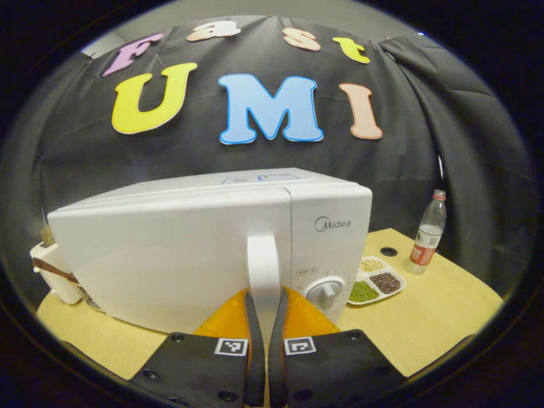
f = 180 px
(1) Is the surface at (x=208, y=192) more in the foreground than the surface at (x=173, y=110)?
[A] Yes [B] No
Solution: A
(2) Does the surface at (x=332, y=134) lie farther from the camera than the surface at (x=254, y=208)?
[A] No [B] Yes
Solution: B
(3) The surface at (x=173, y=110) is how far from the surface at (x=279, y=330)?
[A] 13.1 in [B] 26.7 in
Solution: B
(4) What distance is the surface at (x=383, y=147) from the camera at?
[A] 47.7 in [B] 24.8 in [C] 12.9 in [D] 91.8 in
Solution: B
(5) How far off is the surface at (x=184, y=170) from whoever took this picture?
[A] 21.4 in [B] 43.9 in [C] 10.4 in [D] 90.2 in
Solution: A
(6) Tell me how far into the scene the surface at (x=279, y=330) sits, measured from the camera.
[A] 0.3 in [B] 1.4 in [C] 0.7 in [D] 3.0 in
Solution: D
